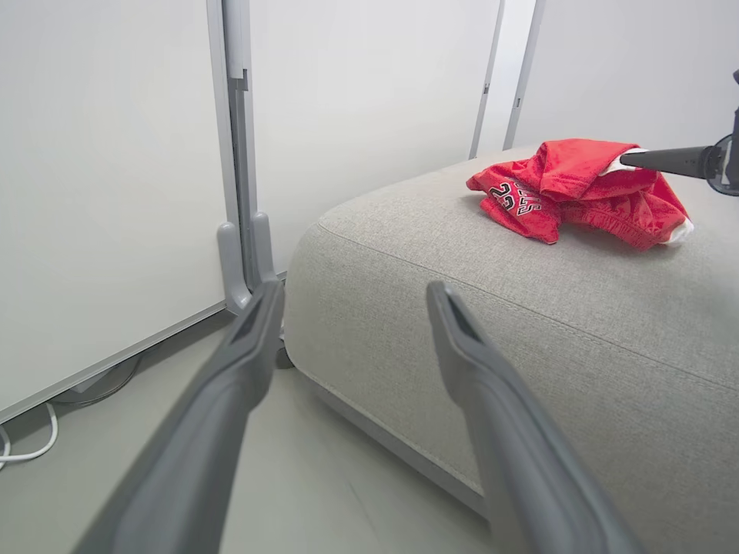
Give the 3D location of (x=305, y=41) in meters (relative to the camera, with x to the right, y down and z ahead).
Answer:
(-0.120, -0.443, 0.680)

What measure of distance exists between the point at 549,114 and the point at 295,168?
0.926 metres

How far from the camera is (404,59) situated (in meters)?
0.944

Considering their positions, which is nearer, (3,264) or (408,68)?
(3,264)

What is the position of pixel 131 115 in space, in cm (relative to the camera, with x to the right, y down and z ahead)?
(-32.8, -22.2, 49.7)

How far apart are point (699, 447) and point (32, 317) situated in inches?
28.64

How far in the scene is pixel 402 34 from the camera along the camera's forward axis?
90.1cm

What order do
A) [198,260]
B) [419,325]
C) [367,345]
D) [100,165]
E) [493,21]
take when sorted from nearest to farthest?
[419,325] < [367,345] < [100,165] < [198,260] < [493,21]

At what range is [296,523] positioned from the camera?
48.0 cm

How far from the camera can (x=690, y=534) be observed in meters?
0.280

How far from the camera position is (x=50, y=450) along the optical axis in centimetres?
53.4

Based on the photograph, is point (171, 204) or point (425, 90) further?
point (425, 90)

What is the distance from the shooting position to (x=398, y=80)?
3.140ft

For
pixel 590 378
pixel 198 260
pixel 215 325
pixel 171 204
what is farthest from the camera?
pixel 215 325

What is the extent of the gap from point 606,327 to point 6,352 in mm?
696

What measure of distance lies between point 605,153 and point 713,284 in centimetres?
15.7

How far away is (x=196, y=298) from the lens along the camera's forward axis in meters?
0.699

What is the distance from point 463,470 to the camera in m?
0.411

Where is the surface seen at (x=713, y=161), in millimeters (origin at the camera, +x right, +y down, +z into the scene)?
(260, -88, 272)

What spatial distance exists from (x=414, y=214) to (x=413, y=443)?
27.4cm

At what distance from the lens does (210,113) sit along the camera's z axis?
0.588m

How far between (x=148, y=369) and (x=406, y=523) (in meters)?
0.517

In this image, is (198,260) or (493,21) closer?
(198,260)
